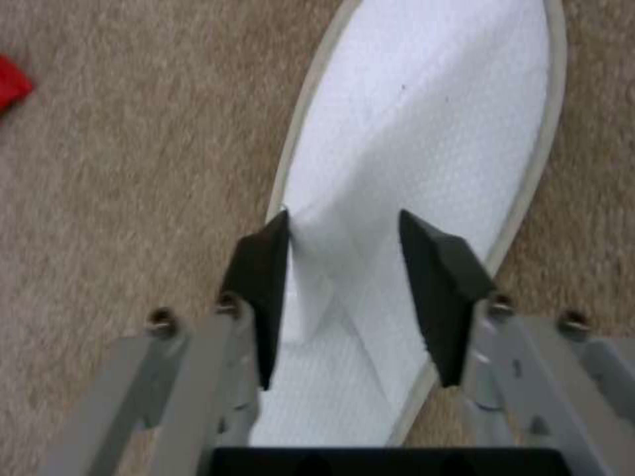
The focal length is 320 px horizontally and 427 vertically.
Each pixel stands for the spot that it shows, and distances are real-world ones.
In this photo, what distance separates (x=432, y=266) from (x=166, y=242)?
16.8 centimetres

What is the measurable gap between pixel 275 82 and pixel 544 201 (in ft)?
0.476

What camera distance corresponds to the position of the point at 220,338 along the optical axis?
0.072 m

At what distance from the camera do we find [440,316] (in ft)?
0.310

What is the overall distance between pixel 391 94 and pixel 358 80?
1.7 cm

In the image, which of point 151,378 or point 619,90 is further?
point 619,90

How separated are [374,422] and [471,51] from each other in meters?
0.134

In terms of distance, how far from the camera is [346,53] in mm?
153

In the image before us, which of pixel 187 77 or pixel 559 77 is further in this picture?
pixel 187 77

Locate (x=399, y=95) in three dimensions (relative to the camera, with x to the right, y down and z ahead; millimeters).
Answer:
(36, -47, 141)

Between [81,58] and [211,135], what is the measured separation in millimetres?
112

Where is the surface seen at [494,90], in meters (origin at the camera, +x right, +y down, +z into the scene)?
(0.079, -0.049, 0.142)

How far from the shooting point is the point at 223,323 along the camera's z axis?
0.248ft

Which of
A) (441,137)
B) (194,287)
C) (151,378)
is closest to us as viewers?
(151,378)

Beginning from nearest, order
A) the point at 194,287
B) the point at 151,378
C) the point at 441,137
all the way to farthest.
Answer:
the point at 151,378 → the point at 441,137 → the point at 194,287

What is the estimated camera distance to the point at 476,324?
0.260ft

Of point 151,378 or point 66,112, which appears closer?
point 151,378

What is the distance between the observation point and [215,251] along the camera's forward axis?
0.635 feet

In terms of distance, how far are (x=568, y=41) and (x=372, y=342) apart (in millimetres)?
138

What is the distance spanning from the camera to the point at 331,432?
15.4cm

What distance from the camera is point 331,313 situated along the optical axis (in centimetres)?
14.5

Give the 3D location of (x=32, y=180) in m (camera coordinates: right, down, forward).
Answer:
(-0.207, -0.031, 0.232)

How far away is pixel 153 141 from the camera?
0.205 meters
